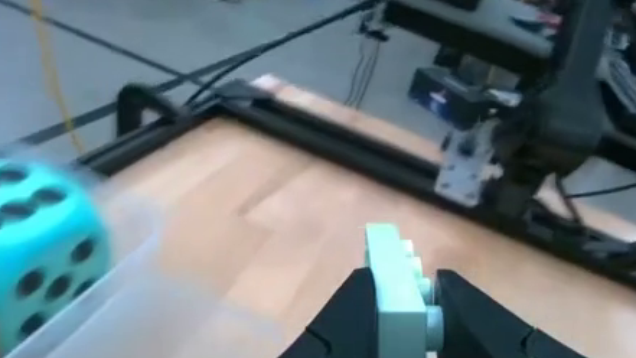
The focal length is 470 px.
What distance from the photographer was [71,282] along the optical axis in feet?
0.911

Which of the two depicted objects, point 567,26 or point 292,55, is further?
point 292,55

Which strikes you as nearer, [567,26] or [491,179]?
[567,26]

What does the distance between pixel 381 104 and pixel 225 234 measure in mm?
2745

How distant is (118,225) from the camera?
0.316 meters

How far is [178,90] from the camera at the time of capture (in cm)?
255.9

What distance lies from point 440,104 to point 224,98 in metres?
2.796

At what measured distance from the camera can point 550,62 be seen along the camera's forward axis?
47.5 cm

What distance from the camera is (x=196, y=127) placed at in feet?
1.814

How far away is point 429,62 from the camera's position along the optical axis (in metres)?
3.973

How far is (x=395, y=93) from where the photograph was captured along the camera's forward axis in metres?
3.303

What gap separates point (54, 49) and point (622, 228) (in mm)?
2807

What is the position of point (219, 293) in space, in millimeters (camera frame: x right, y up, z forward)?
(-73, -87, 354)

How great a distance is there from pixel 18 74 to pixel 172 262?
2.373 meters

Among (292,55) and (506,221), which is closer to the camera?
(506,221)

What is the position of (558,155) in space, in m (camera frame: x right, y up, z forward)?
(0.240, 0.024, 0.447)

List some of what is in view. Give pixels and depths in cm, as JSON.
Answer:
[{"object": "pale green block", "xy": [400, 329], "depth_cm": 8.9}]

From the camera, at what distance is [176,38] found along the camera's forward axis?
3.176 metres
